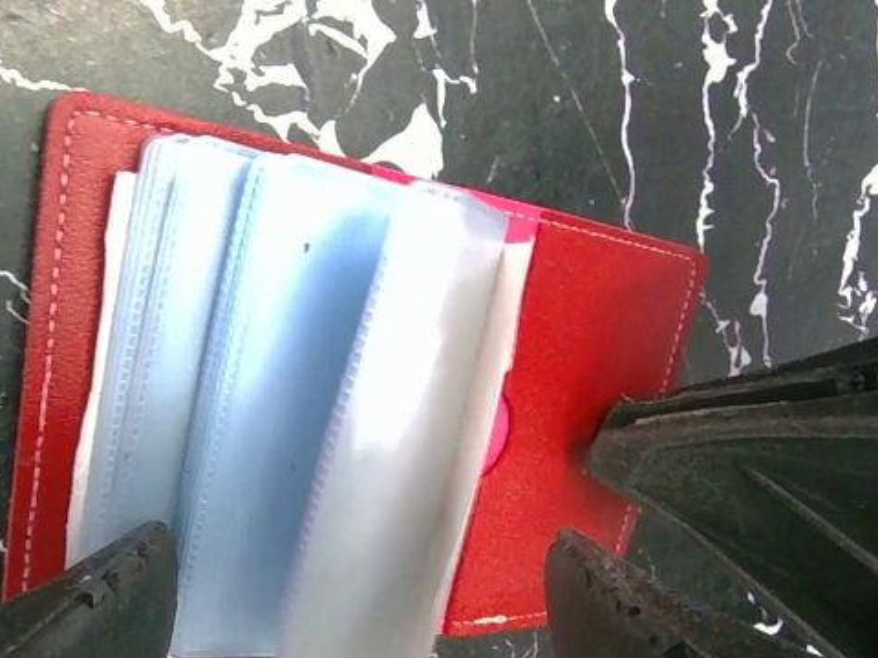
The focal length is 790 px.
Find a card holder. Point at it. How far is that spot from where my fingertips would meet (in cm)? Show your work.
Where the fingertips would meet: at (357, 540), depth ≈ 14.9 cm
Card holder: at (306, 245), depth ≈ 14.3 cm
Ahead = object depth − fingertip depth = 14.3 − 14.9 = -0.6 cm
Right of the fingertips ≈ -0.9 cm
Down from the fingertips ≈ -5.4 cm
Total distance = √(ahead² + right² + down²) = √((-0.6)² + (-0.9)² + (-5.4)²) = 5.5 cm
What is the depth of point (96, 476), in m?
0.147
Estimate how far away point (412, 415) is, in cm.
15.4
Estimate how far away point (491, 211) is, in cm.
15.8
